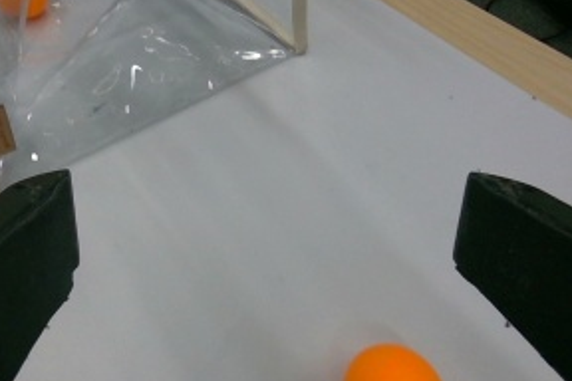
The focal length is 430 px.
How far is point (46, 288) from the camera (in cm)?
7.7
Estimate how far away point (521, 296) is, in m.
0.078
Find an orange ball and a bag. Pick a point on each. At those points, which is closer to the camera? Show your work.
Orange ball: at (390, 378), depth ≈ 16.5 cm
Bag: at (76, 34), depth ≈ 35.3 cm
Compare the depths: 16.5 < 35.3
Closer: orange ball
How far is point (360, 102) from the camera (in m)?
0.304
